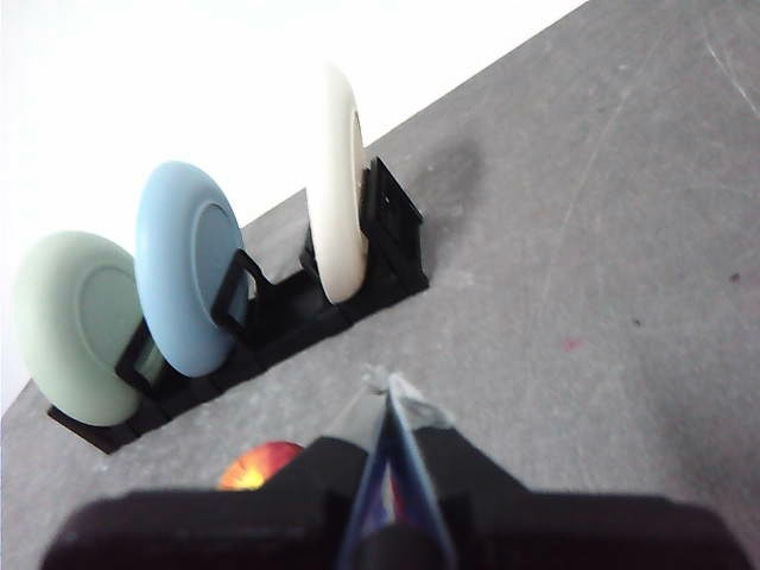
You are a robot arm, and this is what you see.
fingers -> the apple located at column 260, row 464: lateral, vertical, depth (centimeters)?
left 7.2; down 13.1; forward 12.8
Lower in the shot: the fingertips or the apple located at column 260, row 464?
the apple located at column 260, row 464
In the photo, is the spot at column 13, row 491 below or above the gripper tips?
below
